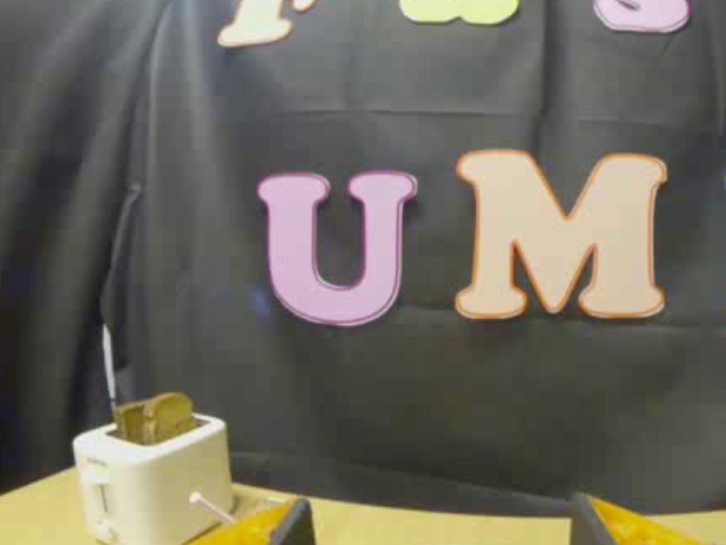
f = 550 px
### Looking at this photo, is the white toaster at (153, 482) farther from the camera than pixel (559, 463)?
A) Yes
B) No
B

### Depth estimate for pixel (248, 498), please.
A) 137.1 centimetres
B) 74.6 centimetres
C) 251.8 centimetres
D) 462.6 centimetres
B

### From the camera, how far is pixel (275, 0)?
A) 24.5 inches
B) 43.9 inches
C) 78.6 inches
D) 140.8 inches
B

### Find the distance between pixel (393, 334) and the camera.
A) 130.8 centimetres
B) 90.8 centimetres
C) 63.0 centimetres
B

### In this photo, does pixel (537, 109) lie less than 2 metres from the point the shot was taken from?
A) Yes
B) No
A

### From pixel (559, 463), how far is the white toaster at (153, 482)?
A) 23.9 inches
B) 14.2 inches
A

